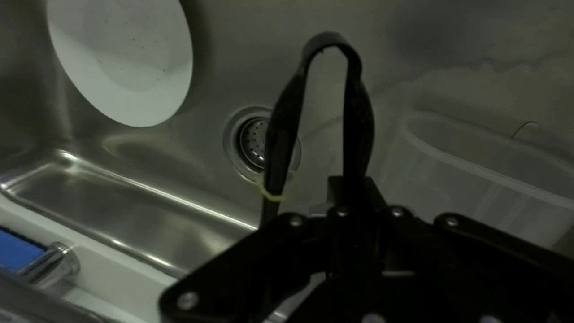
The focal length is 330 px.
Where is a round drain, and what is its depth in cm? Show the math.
Location: (245, 129)
Endpoints: (241, 175), (249, 107)
Apparent size = sqrt((249 - 241)^2 + (175 - 107)^2) = 68 px
Physical size ≈ 10.0 cm
Depth = focal length * physical size / apparent size = 330 * 10.0 / 68 = 48.5 cm
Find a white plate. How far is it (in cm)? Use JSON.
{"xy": [122, 38], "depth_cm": 41.7}
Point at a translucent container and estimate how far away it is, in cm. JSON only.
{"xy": [463, 171], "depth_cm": 26.8}
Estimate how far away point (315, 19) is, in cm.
35.9
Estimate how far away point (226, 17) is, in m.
0.39
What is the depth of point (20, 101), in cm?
48.2
